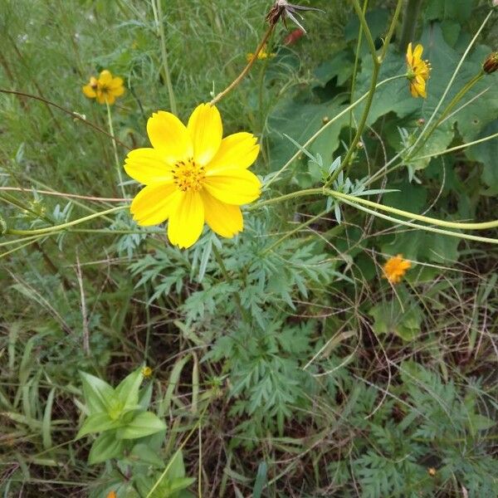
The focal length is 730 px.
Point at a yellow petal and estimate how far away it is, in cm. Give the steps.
Pixel: (205, 132)
Opposite edges: (203, 165), (206, 104)
Span in the image = √((206 - 203)² + (165 - 104)²) = 61 px
Real span ≈ 2.7 cm
Distance = focal length · real span / span in the image = 730 · 2.7 / 61 = 32.3 cm
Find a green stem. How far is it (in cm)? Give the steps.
Pixel: (326, 127)
Opposite edges: (265, 183), (404, 75)
Span in the image = √((404 - 265)² + (183 - 75)²) = 176 px
Real span ≈ 8.0 cm
Distance = focal length · real span / span in the image = 730 · 8.0 / 176 = 33.2 cm
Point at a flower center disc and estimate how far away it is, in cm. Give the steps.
Pixel: (188, 175)
Opposite edges: (174, 166), (202, 183)
Span in the image = √((202 - 174)² + (183 - 166)²) = 33 px
Real span ≈ 1.4 cm
Distance = focal length · real span / span in the image = 730 · 1.4 / 33 = 31.0 cm
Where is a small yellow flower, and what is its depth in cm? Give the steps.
Pixel: (192, 175)
Opposite edges: (181, 246), (206, 104)
Span in the image = √((206 - 181)² + (246 - 104)²) = 144 px
Real span ≈ 6.3 cm
Distance = focal length · real span / span in the image = 730 · 6.3 / 144 = 31.9 cm
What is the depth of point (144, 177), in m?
0.32
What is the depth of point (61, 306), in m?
0.49
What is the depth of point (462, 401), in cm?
43.0
